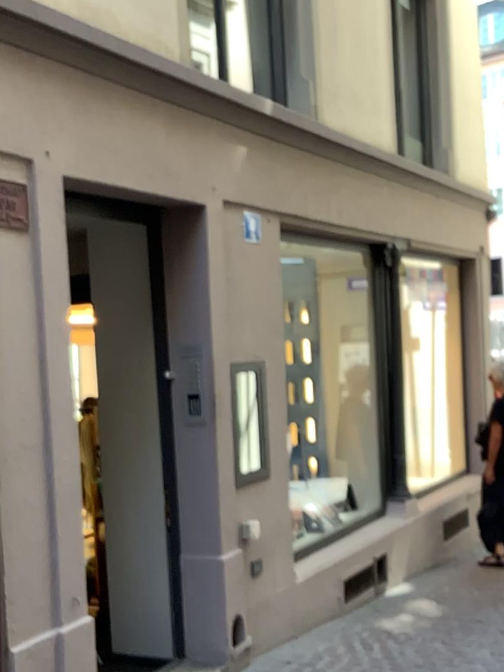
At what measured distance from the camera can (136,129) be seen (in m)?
4.51

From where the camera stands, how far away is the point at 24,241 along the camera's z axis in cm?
377

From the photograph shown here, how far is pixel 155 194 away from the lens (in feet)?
15.2

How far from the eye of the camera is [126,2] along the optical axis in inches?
179

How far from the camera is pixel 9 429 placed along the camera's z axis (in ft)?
11.9

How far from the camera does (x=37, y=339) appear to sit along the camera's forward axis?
3796 millimetres

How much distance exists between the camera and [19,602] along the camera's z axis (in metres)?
3.66

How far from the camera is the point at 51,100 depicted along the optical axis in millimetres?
3993
